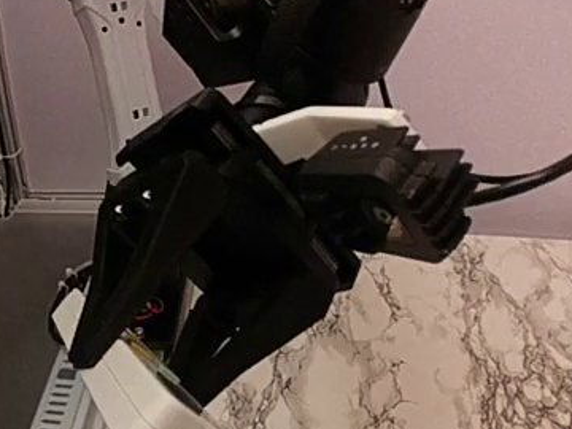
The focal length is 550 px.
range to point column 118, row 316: 167 millimetres
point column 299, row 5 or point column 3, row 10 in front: point column 299, row 5
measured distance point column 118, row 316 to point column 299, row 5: 147 millimetres
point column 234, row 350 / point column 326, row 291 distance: 42 millimetres
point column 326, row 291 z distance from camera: 208 millimetres
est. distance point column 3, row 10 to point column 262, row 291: 640 millimetres
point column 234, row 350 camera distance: 193 millimetres
